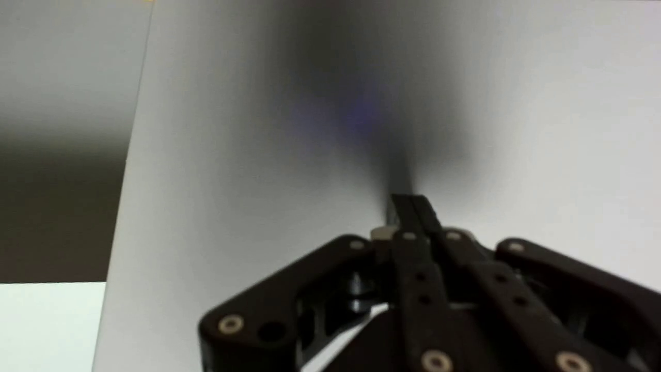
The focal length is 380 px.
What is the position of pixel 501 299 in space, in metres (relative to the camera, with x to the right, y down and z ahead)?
(0.040, 0.027, 0.090)

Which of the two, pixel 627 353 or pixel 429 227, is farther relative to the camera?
pixel 429 227

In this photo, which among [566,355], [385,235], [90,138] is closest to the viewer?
[566,355]

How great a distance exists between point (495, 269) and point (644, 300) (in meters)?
0.04

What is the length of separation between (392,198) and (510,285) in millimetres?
81

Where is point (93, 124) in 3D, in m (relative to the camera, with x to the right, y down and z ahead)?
(-0.556, -0.147, 0.882)

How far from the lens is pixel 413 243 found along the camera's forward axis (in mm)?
124

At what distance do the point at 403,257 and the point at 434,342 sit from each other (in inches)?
1.58

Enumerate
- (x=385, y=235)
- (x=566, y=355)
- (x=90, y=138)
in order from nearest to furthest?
(x=566, y=355)
(x=385, y=235)
(x=90, y=138)

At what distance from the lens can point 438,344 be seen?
74mm

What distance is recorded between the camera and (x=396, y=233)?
0.13 meters

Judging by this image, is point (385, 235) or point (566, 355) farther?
point (385, 235)

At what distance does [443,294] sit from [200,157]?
127 millimetres

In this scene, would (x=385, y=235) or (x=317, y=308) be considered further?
(x=385, y=235)

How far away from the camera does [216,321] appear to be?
0.09 meters

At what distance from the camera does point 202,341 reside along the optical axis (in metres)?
0.09

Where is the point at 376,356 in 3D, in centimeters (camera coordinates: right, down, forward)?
(1.0, 3.7, 8.2)

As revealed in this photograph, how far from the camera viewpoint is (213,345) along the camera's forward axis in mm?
83

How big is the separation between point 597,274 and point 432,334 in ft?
0.20

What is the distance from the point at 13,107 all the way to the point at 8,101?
17 mm

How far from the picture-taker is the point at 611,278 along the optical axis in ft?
0.34

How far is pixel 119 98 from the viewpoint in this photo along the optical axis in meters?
0.86

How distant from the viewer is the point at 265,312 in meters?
0.09
